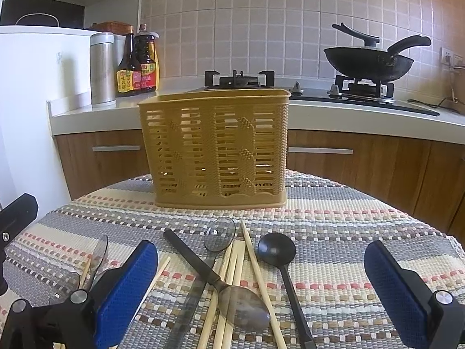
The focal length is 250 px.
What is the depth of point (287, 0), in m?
0.872
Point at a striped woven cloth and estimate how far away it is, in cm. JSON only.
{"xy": [366, 228], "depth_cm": 28.2}
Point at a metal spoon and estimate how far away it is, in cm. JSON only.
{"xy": [245, 308], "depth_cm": 18.7}
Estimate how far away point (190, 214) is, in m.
0.315
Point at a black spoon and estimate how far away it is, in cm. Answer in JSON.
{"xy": [278, 249], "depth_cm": 24.1}
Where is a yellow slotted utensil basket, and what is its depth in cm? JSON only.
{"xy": [219, 149], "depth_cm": 29.3}
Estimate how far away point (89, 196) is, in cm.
34.6
